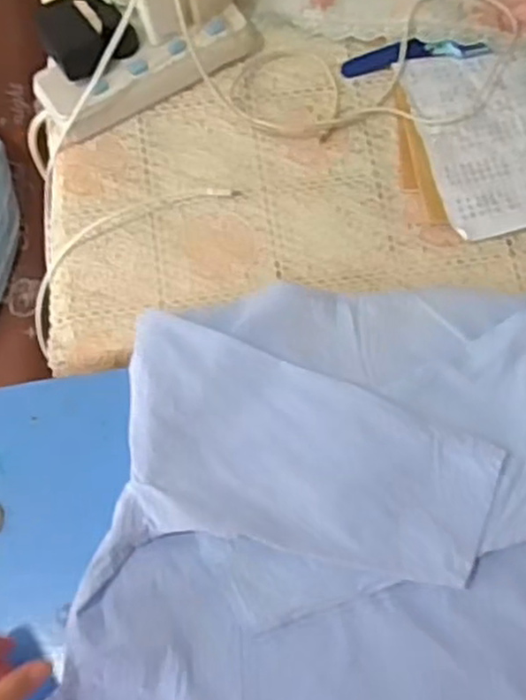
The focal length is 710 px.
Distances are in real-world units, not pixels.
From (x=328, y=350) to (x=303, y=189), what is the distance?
182mm

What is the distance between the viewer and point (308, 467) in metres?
0.56

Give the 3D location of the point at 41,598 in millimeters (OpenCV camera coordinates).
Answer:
(-172, 193, 538)

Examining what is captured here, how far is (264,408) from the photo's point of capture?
1.895ft

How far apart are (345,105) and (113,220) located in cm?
25.2

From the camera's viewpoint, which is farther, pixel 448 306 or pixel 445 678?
pixel 448 306

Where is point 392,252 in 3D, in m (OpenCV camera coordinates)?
(0.121, -0.087, 0.667)

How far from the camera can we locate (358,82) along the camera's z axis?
740 millimetres

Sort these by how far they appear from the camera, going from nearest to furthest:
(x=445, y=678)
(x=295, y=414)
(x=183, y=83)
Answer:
(x=445, y=678) < (x=295, y=414) < (x=183, y=83)

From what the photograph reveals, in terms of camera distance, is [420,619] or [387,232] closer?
[420,619]

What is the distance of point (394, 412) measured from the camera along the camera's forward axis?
0.57 m

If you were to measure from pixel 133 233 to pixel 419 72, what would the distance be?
322 mm

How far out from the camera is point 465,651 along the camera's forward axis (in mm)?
494

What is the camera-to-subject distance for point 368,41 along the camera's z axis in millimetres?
755

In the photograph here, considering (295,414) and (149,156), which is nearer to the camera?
(295,414)

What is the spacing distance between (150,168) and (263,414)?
28.2cm

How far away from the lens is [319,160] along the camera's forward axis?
706 mm

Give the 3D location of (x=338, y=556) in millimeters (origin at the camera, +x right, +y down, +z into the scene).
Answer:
(58, 160, 527)

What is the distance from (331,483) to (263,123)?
1.210 ft

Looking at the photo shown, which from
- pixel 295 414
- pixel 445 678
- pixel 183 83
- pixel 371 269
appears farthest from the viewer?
pixel 183 83

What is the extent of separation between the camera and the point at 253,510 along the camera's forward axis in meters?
0.54

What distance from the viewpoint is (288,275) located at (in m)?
0.66

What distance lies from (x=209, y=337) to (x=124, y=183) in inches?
7.93
